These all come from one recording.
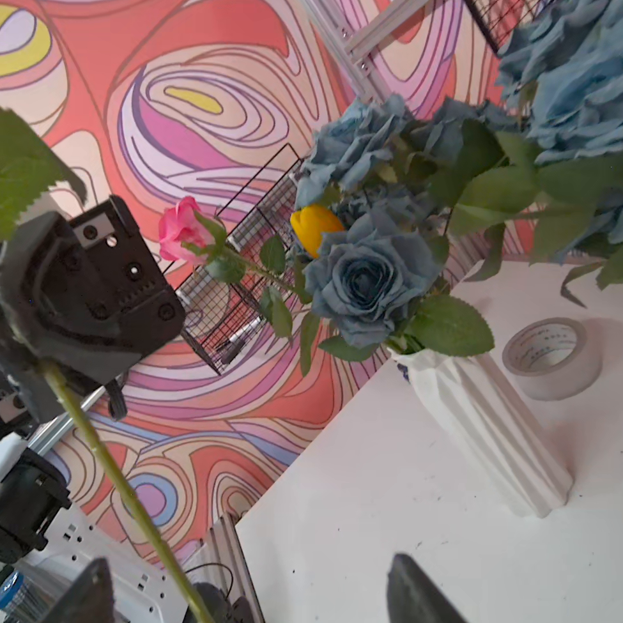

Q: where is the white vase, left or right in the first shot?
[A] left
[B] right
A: B
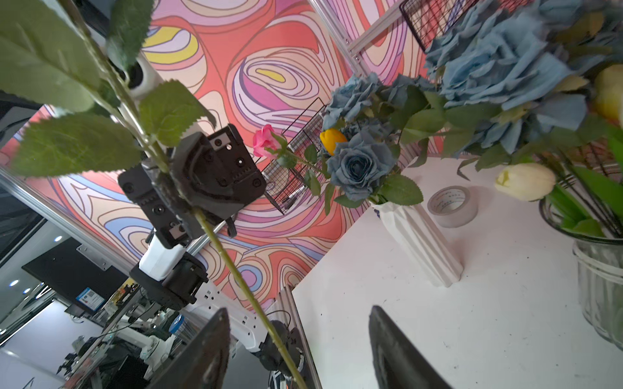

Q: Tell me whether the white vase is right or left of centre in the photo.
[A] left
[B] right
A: B
